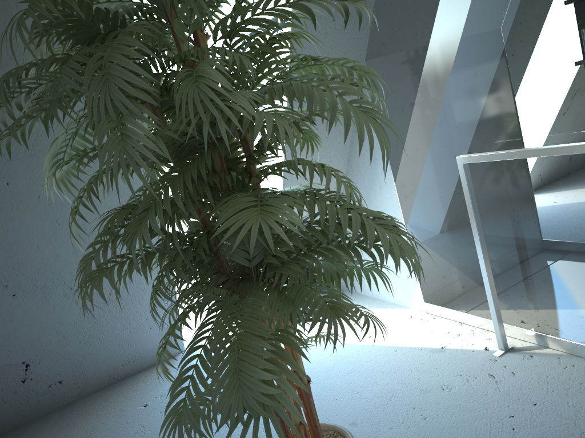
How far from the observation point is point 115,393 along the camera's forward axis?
2.85 metres

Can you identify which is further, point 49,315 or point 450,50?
point 49,315

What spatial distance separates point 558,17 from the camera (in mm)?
1619

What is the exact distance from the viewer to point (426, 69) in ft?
7.13

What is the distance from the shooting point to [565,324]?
199 cm

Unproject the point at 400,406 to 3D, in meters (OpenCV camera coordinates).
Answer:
(0.42, 0.74, 1.98)

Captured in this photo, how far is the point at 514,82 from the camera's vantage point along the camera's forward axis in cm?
183

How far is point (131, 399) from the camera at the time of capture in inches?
107

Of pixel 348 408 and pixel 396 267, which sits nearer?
pixel 396 267

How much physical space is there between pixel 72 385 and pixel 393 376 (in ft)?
5.82

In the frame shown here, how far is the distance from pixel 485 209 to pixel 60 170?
1.66 meters

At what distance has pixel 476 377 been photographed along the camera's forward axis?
2.03 metres

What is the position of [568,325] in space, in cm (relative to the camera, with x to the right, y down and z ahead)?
(107, 42, 197)

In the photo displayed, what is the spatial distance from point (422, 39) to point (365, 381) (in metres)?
1.50

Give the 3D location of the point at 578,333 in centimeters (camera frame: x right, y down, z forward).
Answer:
(110, 44, 195)

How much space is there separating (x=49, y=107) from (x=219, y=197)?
424 mm

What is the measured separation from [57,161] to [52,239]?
86 cm

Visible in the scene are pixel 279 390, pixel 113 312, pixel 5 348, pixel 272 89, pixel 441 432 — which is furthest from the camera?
pixel 113 312

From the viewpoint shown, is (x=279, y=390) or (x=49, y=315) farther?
(x=49, y=315)

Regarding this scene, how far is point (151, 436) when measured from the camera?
2.28 metres

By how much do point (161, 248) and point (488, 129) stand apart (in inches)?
54.7

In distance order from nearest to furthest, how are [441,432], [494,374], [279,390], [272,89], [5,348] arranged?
[279,390] → [272,89] → [441,432] → [494,374] → [5,348]

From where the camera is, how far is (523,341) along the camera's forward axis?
2192 mm
